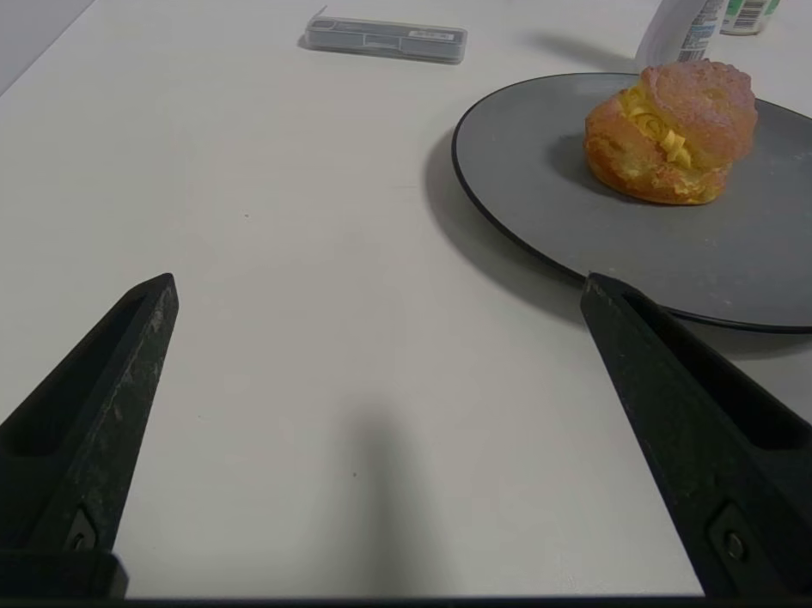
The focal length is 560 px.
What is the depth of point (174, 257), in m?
0.271
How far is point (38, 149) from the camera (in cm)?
34.1
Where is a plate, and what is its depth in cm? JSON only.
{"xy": [760, 261], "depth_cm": 25.8}
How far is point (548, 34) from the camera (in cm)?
46.6
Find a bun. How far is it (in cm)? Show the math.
Pixel: (672, 128)
Opposite edges: (670, 63), (670, 203)
Size in pixels = 203 - 63 = 140 px
Real size ~ 6.9 cm
Distance from the camera = focal length * real size / size in pixels = 560 * 6.9 / 140 = 27.6 cm
